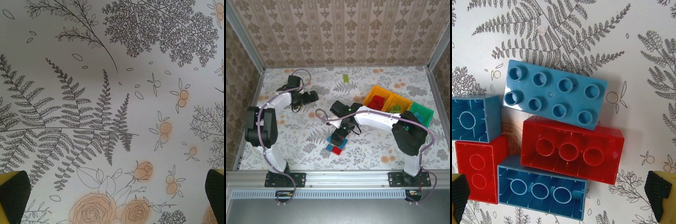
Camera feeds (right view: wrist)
Is my end effector aligned on the long blue brick at (556, 93) inside 2 cm?
No
Is my end effector aligned on the small red brick at (478, 167) inside 3 cm?
No
Is my end effector aligned on the small blue cube at (472, 117) inside 3.5 cm?
No
How deep is the long red brick at (571, 148) relative to the fingertips, in the gripper's pointing direction?
3.2 cm
Estimate how far the long red brick at (571, 148) sits to the left or right of the gripper tips.
1.1 cm right
